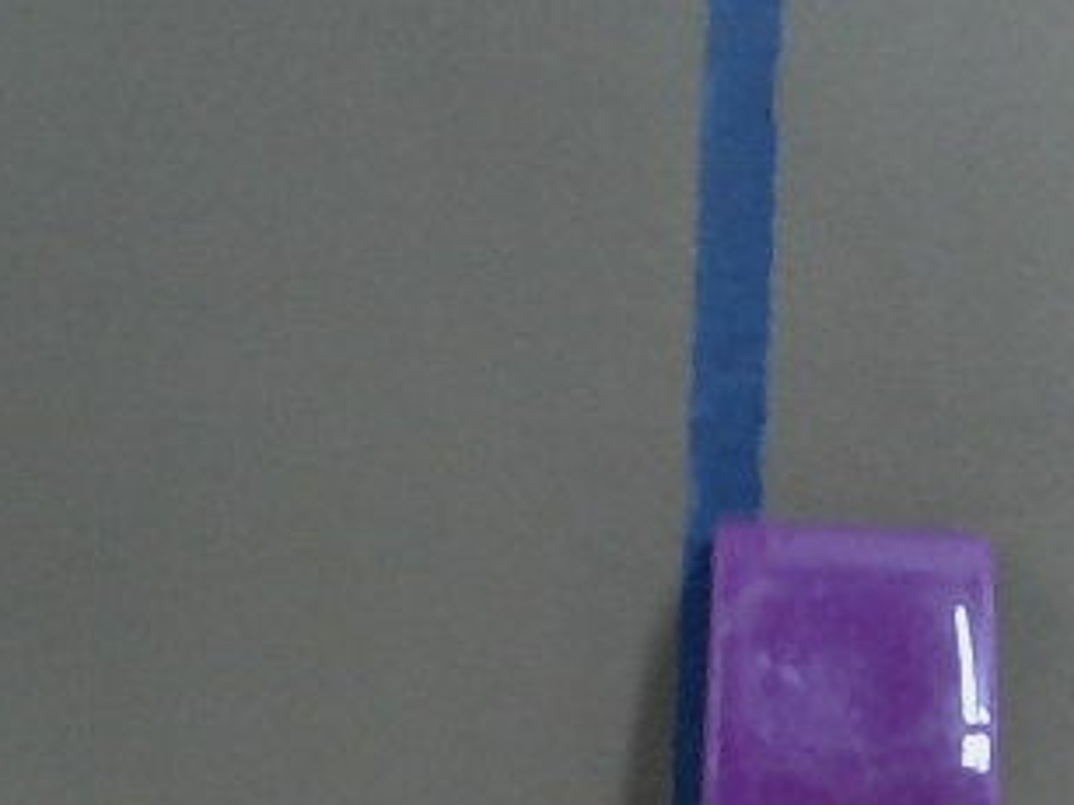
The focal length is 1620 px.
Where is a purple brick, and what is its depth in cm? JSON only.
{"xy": [855, 638], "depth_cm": 17.6}
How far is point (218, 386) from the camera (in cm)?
20.3
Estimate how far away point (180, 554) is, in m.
0.203
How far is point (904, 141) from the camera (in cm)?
20.3
